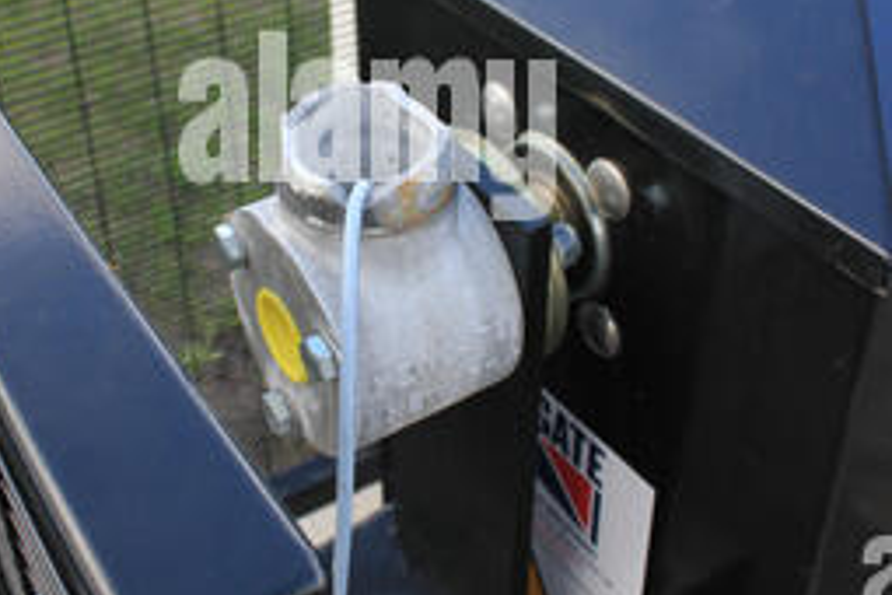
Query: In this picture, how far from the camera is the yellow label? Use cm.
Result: 91.5
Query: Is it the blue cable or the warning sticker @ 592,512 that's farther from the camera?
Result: warning sticker
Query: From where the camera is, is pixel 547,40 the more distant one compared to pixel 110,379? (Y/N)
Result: Y
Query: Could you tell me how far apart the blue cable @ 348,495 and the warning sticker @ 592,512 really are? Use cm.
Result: 28.2
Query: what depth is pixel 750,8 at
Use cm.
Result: 94.5
